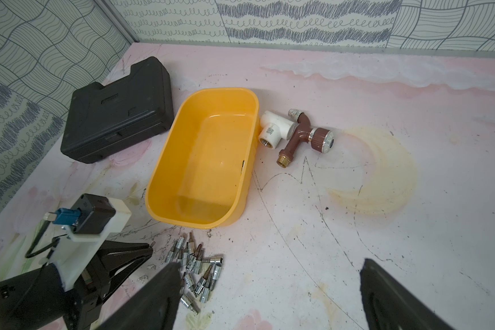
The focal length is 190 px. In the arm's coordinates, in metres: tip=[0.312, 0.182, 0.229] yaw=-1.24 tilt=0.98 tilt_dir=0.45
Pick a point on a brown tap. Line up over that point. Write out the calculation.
Brown tap: pixel (319, 136)
Going straight down, the gripper lands at: (294, 273)
Gap right in the image ~ 0.055 m
Gap up in the image ~ 0.190 m
Image right, in the arm's axes = (cos(yaw), sin(yaw)) = (cos(-1.24), sin(-1.24)) = (0.325, -0.946)
Image up, in the arm's axes = (-sin(yaw), cos(yaw)) = (0.946, 0.325)
Move = gap right * image right + gap up * image up = 0.055 * (0.325, -0.946) + 0.190 * (0.946, 0.325) = (0.198, 0.010) m
New position = tip + move = (0.312, 0.182) + (0.198, 0.010) = (0.510, 0.192) m
Distance to move = sqrt(0.198**2 + 0.010**2) = 0.198 m
Already lined up (within 0.02 m)? 0.198 >= 0.02, so no
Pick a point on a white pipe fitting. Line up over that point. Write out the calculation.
White pipe fitting: pixel (279, 127)
Going straight down, the gripper lands at: (294, 273)
Gap right in the image ~ -0.013 m
Gap up in the image ~ 0.218 m
Image right, in the arm's axes = (cos(yaw), sin(yaw)) = (cos(-1.24), sin(-1.24)) = (0.325, -0.946)
Image up, in the arm's axes = (-sin(yaw), cos(yaw)) = (0.946, 0.325)
Move = gap right * image right + gap up * image up = -0.013 * (0.325, -0.946) + 0.218 * (0.946, 0.325) = (0.202, 0.083) m
New position = tip + move = (0.312, 0.182) + (0.202, 0.083) = (0.514, 0.265) m
Distance to move = sqrt(0.202**2 + 0.083**2) = 0.218 m
Already lined up (within 0.02 m)? 0.218 >= 0.02, so no
